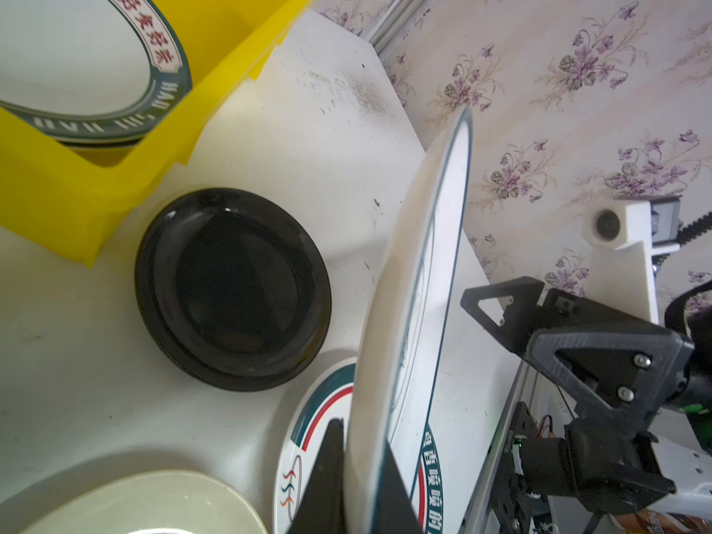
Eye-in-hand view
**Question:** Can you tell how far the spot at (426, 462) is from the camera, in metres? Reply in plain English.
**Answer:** From where the picture was taken, the spot at (426, 462) is about 0.297 metres away.

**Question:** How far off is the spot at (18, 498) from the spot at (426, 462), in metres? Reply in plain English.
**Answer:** The straight-line distance between the spot at (426, 462) and the spot at (18, 498) is 0.285 metres.

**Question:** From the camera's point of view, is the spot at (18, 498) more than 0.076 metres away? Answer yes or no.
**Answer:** Yes.

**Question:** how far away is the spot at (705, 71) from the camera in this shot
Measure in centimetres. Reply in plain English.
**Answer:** Relative to the camera, the spot at (705, 71) sits at a depth of 45.9 centimetres.

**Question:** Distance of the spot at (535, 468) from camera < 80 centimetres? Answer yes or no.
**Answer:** Yes.

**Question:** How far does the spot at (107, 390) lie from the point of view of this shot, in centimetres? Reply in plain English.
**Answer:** From the lens, the spot at (107, 390) is about 16.5 centimetres away.

